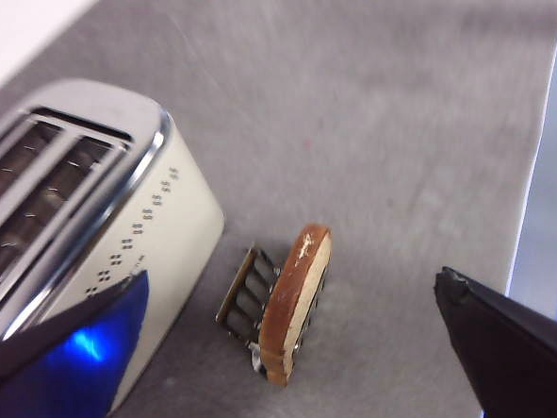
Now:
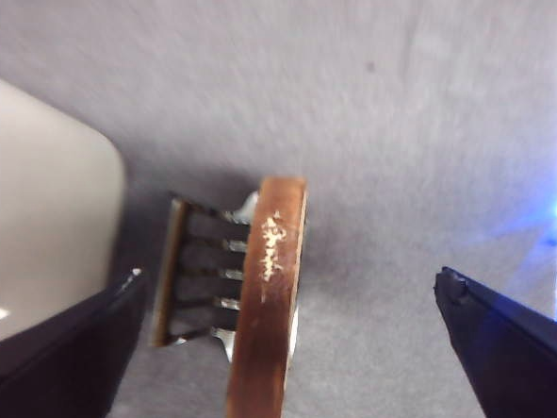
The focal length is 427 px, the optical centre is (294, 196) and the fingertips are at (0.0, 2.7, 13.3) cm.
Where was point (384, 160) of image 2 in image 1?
[387, 259]
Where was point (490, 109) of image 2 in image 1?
[462, 243]
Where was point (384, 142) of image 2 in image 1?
[389, 248]
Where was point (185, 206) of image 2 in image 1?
[256, 251]
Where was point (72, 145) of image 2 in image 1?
[202, 201]
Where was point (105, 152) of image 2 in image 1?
[219, 211]
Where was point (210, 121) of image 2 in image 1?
[282, 212]
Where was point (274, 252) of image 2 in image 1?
[306, 248]
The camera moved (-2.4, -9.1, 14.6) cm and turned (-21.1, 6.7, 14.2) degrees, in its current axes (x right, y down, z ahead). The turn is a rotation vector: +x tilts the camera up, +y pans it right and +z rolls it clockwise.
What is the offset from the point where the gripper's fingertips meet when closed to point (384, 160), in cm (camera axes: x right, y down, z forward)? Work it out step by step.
Same point in image 1: (387, 259)
Lens distortion: small
Without the rotation = (387, 259) rotated by (21.1, -6.7, -14.2) degrees = (330, 83)
Disparity in y = 83 - 160 = -77 px
Pixels from centre = 83 - 196 = -113 px
Depth = (focal length * move down - pixels from centre * move ahead) / disparity = (427 * (-9.1) - (-113) * 14.6) / (-77) = (-3885.7 - (-1649.8)) / (-77) = -2235.9 / (-77) = 29.0 cm
Right of the camera = (x - centre x) * depth / focal length = (384 - 294) * 29.0 / 427 = 6.1 cm
Down from the camera = (y - centre y) * depth / focal length = (160 - 196) * 29.0 / 427 = -2.4 cm
Offset = (right, down, depth) - fingertips = (6.1, -2.4, 29.0) - (0.0, 2.7, 13.3) = (6.1, -5.1, 15.7) cm
Between the fingers? no
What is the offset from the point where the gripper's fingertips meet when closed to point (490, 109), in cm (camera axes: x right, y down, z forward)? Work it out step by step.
Same point in image 1: (462, 243)
Lens distortion: small
Without the rotation = (462, 243) rotated by (21.1, -6.7, -14.2) degrees = (399, 48)
Disparity in x = 399 - 490 = -91 px
Pixels from centre = 399 - 294 = 105 px
Depth = (focal length * move right - pixels from centre * move ahead) / disparity = (427 * (-2.4) - 105 * 14.6) / (-91) = (-1024.8 - 1533) / (-91) = -2557.8 / (-91) = 28.1 cm
Right of the camera = (x - centre x) * depth / focal length = (490 - 294) * 28.1 / 427 = 12.9 cm
Down from the camera = (y - centre y) * depth / focal length = (109 - 196) * 28.1 / 427 = -5.7 cm
Offset = (right, down, depth) - fingertips = (12.9, -5.7, 28.1) - (0.0, 2.7, 13.3) = (12.9, -8.4, 14.8) cm
Between the fingers? no
